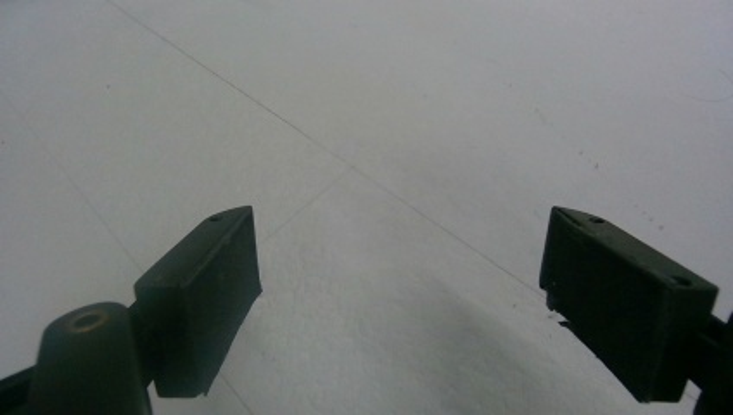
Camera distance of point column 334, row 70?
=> Maybe 21.6 cm.
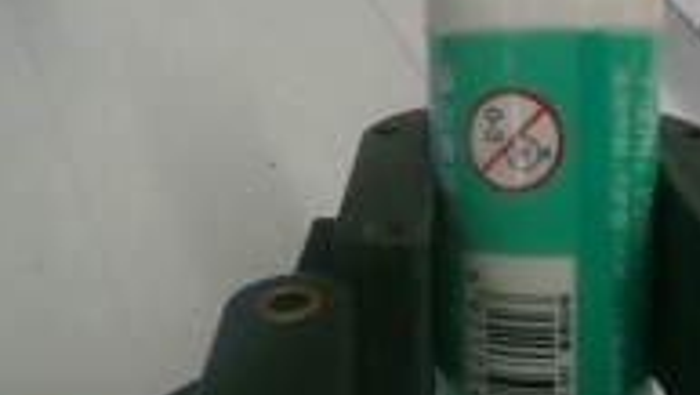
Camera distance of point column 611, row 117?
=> Maybe 7.7 cm.
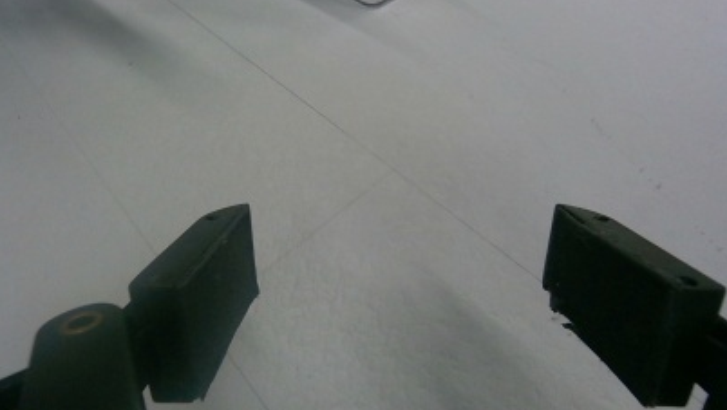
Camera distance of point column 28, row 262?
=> Maybe 14.5 cm.
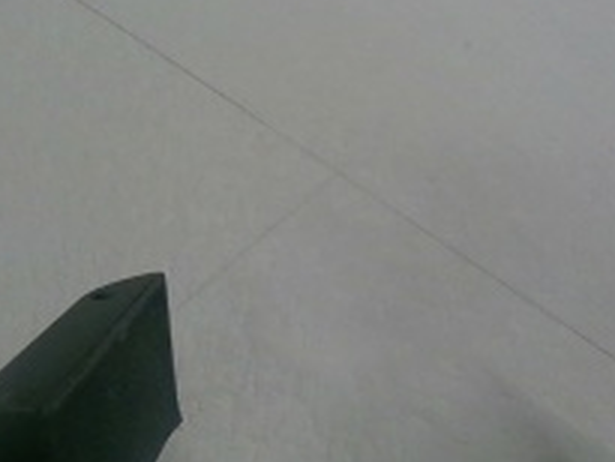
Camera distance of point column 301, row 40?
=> Maybe 20.2 cm.
